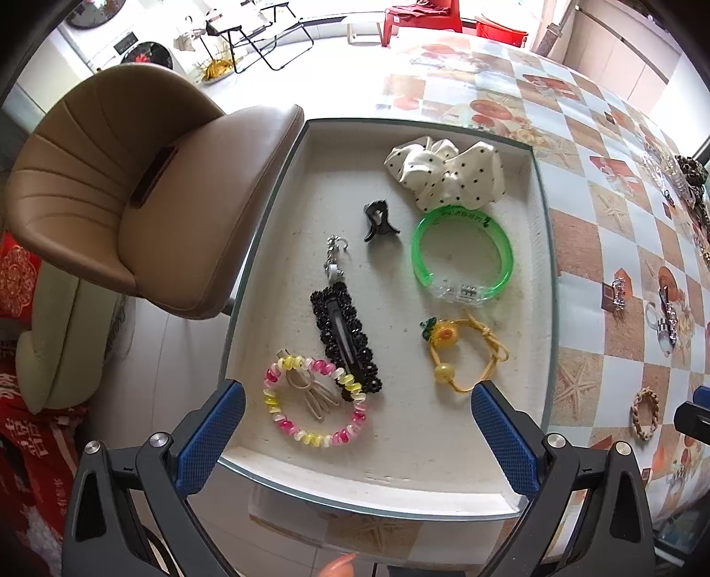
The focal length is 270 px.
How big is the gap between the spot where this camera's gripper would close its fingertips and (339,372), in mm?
39

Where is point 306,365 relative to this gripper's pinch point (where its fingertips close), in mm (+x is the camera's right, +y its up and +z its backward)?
(-32, -5, -39)

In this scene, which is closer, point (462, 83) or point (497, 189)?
point (497, 189)

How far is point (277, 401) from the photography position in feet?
0.586

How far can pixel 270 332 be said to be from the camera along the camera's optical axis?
7.72 inches

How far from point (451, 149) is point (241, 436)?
28.2 centimetres

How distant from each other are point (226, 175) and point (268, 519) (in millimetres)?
504

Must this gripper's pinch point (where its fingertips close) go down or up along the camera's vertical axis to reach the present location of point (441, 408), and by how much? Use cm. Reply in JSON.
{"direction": "down", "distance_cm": 3.5}

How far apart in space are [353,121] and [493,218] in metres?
0.148

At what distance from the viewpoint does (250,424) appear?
0.181 metres

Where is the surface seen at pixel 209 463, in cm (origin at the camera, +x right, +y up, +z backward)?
(-5.0, -5.4, -7.1)

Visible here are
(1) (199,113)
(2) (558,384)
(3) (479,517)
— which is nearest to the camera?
(3) (479,517)

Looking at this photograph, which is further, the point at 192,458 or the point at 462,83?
the point at 462,83

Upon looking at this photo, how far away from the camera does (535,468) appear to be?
56 millimetres

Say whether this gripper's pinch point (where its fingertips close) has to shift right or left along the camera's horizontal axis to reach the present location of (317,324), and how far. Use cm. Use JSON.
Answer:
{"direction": "left", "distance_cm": 2.7}

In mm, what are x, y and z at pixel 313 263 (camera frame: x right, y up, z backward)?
(-34, 30, -205)

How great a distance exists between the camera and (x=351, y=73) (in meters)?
1.107

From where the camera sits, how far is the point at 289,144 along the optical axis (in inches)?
17.93

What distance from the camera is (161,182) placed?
0.446 meters

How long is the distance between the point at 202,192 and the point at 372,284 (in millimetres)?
412

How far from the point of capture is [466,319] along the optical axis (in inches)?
6.91

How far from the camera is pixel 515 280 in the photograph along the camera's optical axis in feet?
0.601

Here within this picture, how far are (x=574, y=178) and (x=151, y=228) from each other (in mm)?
677

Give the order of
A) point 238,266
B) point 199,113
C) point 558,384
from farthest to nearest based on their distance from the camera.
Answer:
point 199,113, point 238,266, point 558,384

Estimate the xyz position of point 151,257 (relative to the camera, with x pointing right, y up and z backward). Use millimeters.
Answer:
(-386, 86, -399)

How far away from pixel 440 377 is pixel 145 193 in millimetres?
665

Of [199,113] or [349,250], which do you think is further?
[199,113]
